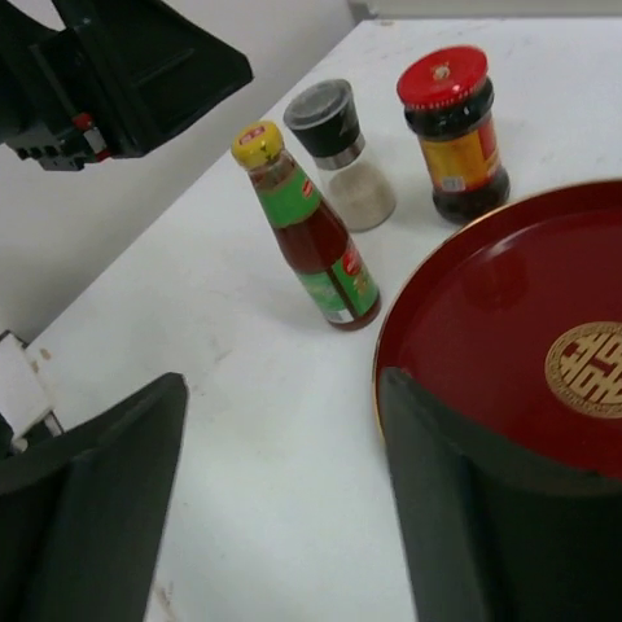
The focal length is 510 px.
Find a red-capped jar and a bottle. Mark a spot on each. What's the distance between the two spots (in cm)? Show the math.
Red-capped jar: at (445, 91), depth ≈ 35.5 cm
Bottle: at (318, 249), depth ≈ 36.9 cm
Gap across the image ≈ 14.1 cm
Depth gap = 36.9 − 35.5 = 1.4 cm
Distance = √(gap across the image² + depth gap²) = √(14.1² + 1.4²) = 14.2 cm
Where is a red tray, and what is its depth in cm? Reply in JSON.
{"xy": [553, 323], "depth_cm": 36.0}
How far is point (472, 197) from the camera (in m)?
0.423
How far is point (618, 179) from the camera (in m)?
0.377
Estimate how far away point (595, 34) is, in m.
0.524
